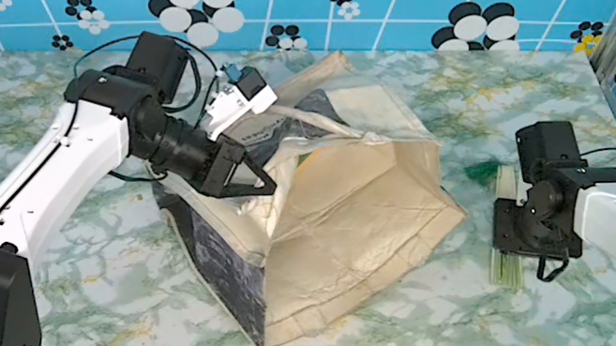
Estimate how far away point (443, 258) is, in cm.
99.3
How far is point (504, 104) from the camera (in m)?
1.171
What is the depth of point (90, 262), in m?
0.985
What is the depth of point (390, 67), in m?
1.229
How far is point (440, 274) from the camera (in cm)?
97.0
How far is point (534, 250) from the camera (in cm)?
84.7
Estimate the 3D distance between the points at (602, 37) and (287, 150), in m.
0.746
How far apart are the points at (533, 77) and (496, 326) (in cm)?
48.7
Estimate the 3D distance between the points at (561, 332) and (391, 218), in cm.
26.2
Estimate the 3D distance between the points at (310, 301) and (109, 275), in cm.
28.5
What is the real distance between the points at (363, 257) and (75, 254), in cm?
40.9
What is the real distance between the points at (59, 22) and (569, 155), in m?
0.833
